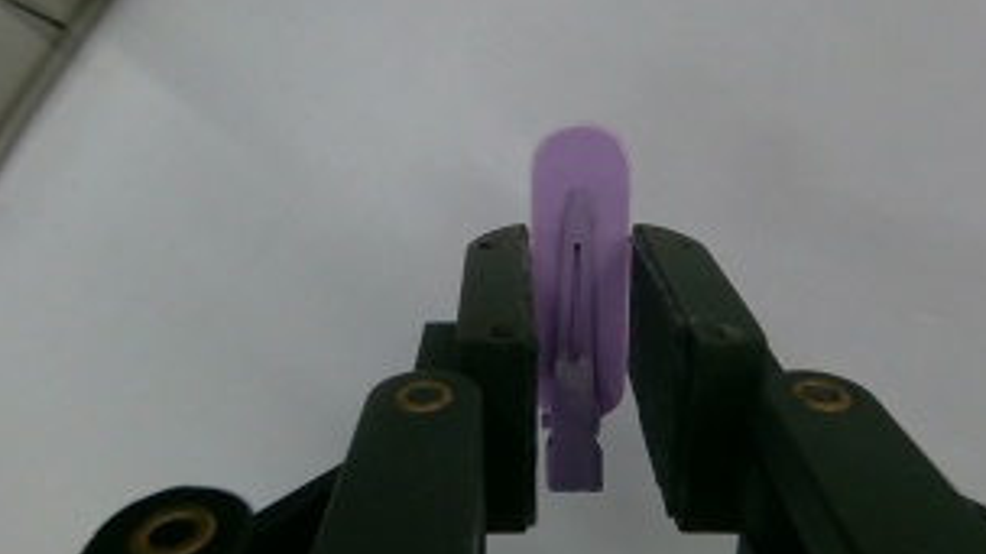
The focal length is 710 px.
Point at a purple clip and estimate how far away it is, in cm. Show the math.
Position in the image: (578, 199)
Edges: (580, 127), (580, 490)
Span in pixels = 490 - 127 = 363 px
Real span ≈ 4.7 cm
Distance from the camera = focal length * real span / span in pixels = 710 * 4.7 / 363 = 9.2 cm
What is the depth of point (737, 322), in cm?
7.6
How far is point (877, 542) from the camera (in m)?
0.052
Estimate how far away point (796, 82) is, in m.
0.153
